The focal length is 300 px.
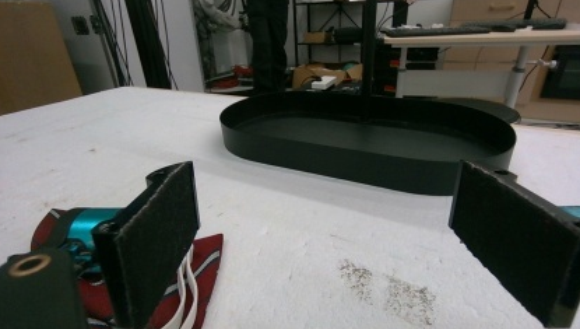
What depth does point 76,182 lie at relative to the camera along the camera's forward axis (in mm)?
281

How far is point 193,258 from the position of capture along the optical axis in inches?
6.98

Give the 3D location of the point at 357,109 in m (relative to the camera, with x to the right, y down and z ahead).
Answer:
(0.085, -0.069, 0.384)

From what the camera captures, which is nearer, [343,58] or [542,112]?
[542,112]

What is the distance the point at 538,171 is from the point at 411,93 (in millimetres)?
1574

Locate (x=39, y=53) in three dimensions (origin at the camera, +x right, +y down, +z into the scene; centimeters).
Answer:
(-131.3, -58.0, 158.7)

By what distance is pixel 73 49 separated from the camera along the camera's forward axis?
2.050m

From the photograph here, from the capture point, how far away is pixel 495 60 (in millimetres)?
1747

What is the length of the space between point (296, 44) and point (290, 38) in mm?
136

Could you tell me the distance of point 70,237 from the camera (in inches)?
6.61

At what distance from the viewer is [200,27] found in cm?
285.0

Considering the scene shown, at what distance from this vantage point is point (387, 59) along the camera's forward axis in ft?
8.369

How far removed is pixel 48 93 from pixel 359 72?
2153 mm

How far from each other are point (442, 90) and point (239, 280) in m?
1.773

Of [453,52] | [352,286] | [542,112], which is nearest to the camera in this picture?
[352,286]

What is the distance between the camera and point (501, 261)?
7.8 cm

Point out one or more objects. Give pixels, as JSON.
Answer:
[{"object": "bow tie", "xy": [199, 268]}]

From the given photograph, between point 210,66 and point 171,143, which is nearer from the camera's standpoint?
point 171,143
